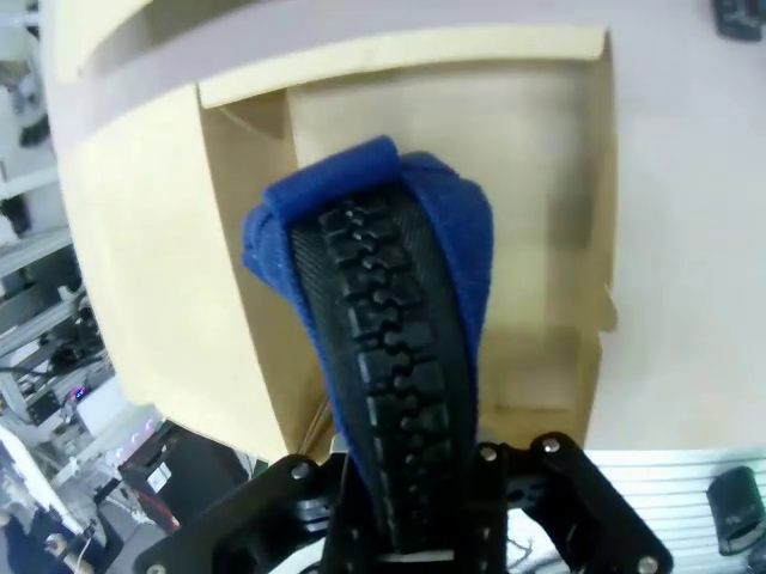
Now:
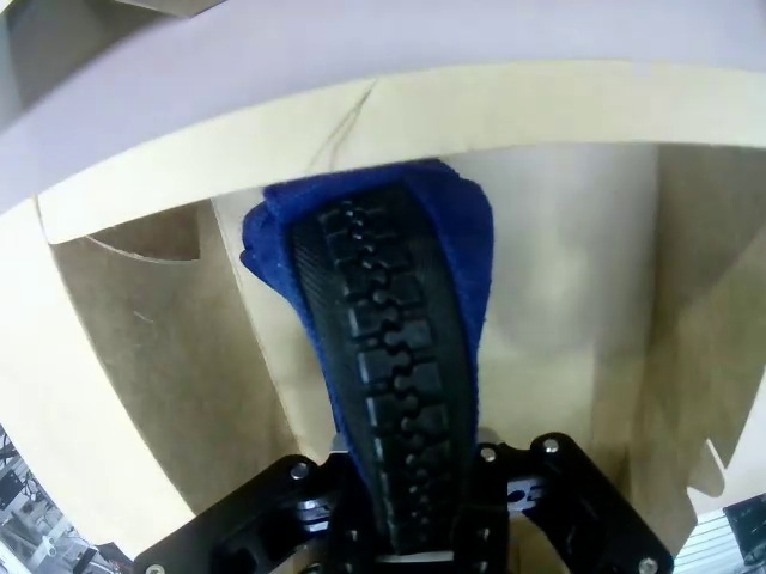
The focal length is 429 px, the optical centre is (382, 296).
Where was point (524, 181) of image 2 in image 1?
[495, 124]
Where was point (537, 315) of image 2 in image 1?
[502, 221]
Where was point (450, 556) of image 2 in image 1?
on the gripper
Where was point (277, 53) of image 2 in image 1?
[340, 31]
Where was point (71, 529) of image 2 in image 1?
[99, 455]
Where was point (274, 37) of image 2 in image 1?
[339, 21]
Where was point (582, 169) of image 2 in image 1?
[536, 119]
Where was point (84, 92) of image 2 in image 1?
[200, 43]
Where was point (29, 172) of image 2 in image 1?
[147, 97]
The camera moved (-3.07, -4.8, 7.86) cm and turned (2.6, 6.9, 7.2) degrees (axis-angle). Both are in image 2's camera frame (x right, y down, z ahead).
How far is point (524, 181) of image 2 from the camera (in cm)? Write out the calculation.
Same point in image 1: (495, 124)
Lens distortion: too large to triangulate
Estimated depth: about 15.4 cm
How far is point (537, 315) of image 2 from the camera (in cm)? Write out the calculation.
Same point in image 1: (502, 221)
Lens distortion: small
Without the rotation = (502, 221) rotated by (-2.6, -6.9, -7.2) degrees = (439, 232)
Parallax in x = 439 - 537 = -98 px
Pixels from centre = 439 - 382 = 57 px
Depth = (focal length * move right - pixels from centre * move ahead) / parallax = (429 * (-3.07) - 57 * 7.86) / (-98) = (-1317.03 - 448.02) / (-98) = -1765.05 / (-98) = 18.0 cm
